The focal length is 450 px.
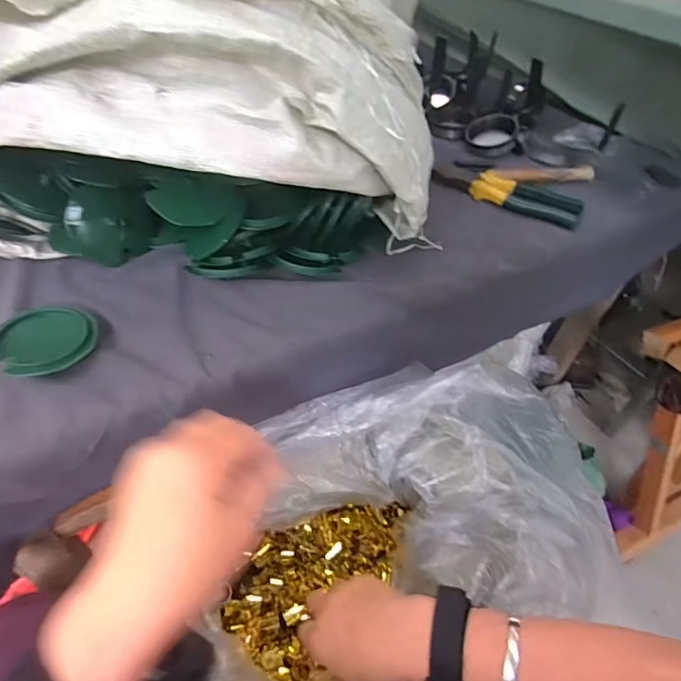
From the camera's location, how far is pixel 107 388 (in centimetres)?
33.4

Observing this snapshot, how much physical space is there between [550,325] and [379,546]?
0.53 meters

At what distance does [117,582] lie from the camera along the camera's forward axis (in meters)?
0.21

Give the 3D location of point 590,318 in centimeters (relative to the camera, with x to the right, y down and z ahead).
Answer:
(44.8, -4.0, 81.6)

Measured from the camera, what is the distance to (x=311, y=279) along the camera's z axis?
1.366ft

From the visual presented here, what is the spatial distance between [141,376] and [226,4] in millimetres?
280

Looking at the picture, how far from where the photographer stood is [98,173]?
0.40 metres

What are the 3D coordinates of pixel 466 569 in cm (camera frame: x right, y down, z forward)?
(12.1, 22.0, 43.6)

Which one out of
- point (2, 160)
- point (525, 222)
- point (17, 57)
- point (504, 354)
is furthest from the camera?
point (504, 354)

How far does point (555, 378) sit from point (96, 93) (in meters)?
0.87

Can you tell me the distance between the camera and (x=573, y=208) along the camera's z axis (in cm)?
54.1

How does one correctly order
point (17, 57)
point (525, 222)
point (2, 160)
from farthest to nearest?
point (525, 222) → point (2, 160) → point (17, 57)

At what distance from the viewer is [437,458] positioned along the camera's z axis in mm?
434

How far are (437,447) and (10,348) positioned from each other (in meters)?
0.37

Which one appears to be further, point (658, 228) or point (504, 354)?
point (504, 354)

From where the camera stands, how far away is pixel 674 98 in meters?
0.63

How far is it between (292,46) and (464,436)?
0.36 meters

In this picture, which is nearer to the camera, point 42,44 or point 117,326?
point 42,44

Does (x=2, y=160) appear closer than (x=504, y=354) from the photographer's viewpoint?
Yes

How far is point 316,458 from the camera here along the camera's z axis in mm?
446

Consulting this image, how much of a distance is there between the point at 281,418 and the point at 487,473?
0.20 metres

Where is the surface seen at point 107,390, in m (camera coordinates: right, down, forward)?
(-0.170, 0.037, 0.333)

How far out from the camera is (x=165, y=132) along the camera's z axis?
0.33 m
